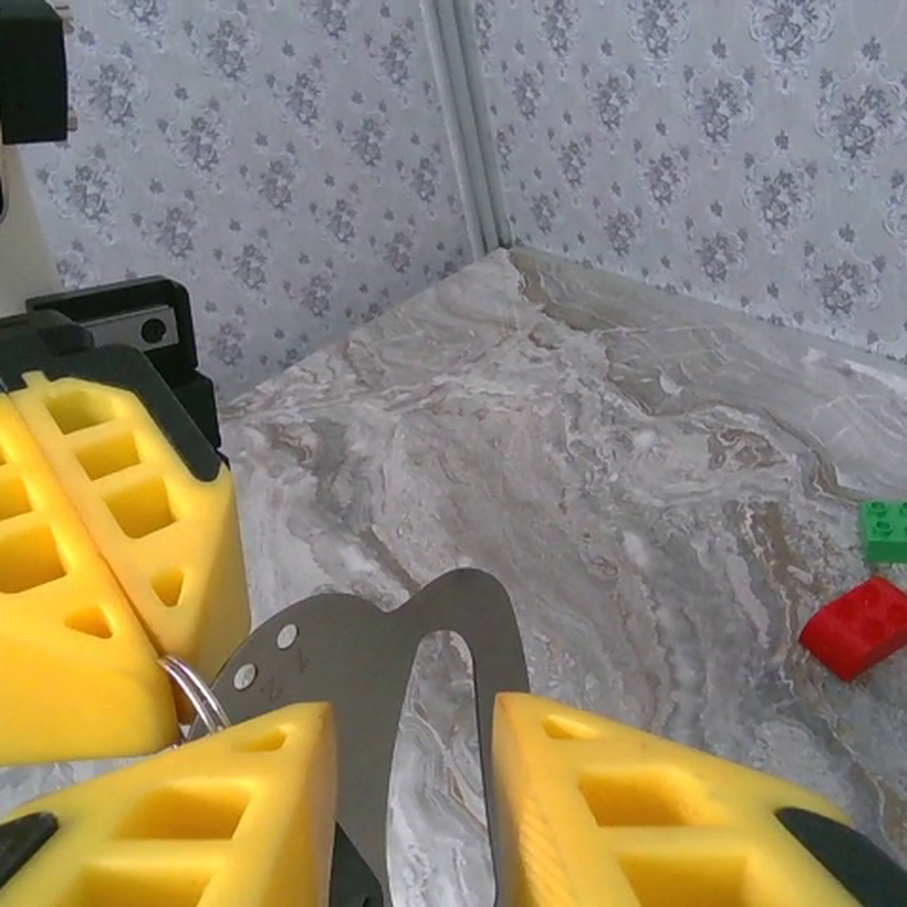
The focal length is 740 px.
[request] Horizontally in the image, which side of the gripper is the green block at (902, 530) on? Return JSON.
[reply] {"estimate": "right"}
[request] Which way do we move the red block at (872, 622) to line it up with the gripper, right or left in the photo? Return JSON.
[reply] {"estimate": "left"}
